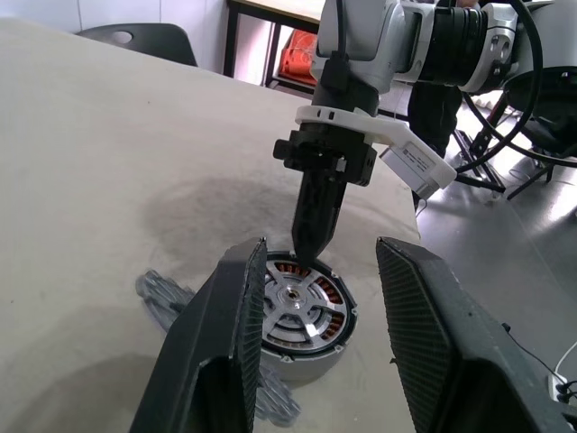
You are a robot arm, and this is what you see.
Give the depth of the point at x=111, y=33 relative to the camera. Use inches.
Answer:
30.9 inches or so.
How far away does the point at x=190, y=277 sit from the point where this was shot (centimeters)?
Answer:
I'd say 25.3 centimeters.
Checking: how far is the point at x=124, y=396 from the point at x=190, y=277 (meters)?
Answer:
About 0.089 meters.
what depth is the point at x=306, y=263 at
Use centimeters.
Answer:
Depth: 24.1 centimeters.
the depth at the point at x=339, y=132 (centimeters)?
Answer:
Its depth is about 22.7 centimeters.
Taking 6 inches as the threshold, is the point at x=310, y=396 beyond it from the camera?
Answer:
yes
